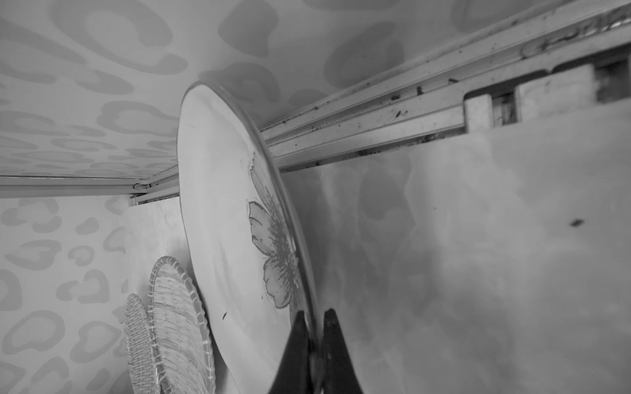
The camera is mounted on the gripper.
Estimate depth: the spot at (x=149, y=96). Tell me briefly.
17.6 centimeters, roughly.
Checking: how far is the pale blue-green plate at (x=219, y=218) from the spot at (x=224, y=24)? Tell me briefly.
12.6 centimeters or so.
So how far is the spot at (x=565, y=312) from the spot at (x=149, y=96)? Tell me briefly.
That's roughly 26.5 centimeters.
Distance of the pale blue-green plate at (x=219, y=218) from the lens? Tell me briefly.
18.3 centimeters, roughly.
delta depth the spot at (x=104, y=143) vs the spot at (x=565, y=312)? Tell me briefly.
The gap is 19.8 centimeters.
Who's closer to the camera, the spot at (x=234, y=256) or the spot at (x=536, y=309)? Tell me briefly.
Pretty sure it's the spot at (x=536, y=309).
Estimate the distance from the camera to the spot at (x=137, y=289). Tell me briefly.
Close to 42.9 centimeters.
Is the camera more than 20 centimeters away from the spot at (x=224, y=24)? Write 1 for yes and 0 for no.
0
